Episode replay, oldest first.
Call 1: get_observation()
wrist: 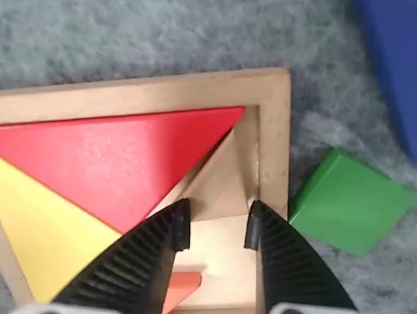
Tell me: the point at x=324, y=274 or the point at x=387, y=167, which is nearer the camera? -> The point at x=324, y=274 is the nearer one.
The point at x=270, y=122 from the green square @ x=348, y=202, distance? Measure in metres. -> Best guess: 0.044 m.
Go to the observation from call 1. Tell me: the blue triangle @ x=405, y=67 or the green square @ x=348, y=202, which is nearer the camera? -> The blue triangle is nearer.
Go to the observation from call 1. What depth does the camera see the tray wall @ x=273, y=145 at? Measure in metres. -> About 0.114 m from the camera.
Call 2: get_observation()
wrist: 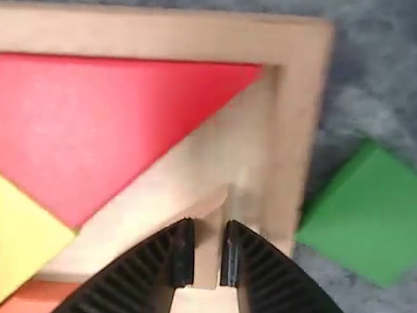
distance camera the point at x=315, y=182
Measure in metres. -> The camera is 0.127 m from the point at x=315, y=182.
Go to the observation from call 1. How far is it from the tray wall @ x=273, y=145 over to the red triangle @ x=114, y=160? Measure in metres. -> Somewhere around 0.057 m.
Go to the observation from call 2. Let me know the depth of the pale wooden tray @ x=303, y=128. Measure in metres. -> About 0.111 m.
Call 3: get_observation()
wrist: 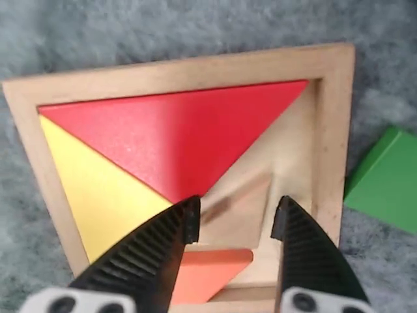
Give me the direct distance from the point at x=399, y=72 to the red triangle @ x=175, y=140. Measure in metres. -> Estimated: 0.081 m.
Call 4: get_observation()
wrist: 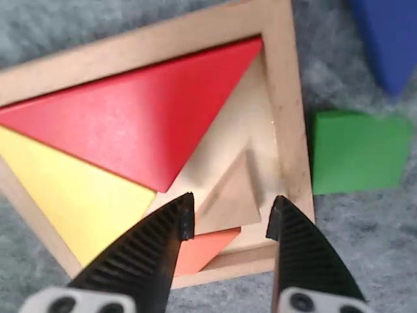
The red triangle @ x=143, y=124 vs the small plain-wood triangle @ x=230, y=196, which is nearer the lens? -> The red triangle, it seems.
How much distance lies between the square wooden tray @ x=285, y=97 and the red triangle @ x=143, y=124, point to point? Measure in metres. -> Looks like 0.053 m.
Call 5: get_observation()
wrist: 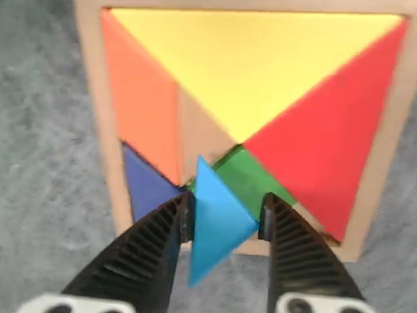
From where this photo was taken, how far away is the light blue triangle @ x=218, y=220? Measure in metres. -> About 0.125 m from the camera.
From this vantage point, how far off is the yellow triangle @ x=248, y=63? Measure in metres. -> 0.116 m from the camera.
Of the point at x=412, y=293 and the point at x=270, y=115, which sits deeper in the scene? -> It's the point at x=412, y=293.
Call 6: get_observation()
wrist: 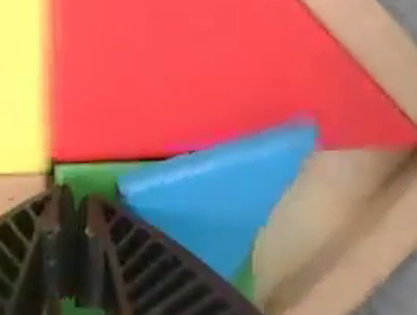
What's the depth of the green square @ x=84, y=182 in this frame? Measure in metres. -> Estimated at 0.128 m.
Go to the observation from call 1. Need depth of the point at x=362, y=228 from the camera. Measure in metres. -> Depth: 0.128 m.
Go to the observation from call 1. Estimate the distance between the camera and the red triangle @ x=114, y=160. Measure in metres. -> About 0.115 m.
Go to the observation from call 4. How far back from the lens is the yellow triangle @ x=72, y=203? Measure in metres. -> Approximately 0.129 m.
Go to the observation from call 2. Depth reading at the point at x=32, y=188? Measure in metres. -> I'd say 0.119 m.
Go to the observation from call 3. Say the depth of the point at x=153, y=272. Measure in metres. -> About 0.085 m.
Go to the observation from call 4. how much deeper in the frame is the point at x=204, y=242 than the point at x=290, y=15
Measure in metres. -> 0.054 m.
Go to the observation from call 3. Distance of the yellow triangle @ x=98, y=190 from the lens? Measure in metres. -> 0.121 m from the camera.
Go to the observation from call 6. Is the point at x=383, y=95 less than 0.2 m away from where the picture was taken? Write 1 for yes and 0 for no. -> 1
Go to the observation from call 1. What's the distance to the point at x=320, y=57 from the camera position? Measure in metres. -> It's 0.107 m away.
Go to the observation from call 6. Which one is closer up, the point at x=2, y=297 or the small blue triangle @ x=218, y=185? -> The closer one is the point at x=2, y=297.
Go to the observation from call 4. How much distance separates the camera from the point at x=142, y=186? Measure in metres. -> Maybe 0.126 m.
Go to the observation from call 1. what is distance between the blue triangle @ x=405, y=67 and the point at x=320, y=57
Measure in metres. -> It's about 0.024 m.
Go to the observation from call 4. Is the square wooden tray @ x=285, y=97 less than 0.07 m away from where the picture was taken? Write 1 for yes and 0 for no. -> 0
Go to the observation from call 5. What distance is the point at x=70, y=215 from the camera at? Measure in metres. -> Around 0.175 m.
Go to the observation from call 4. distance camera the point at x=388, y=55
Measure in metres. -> Depth: 0.096 m.
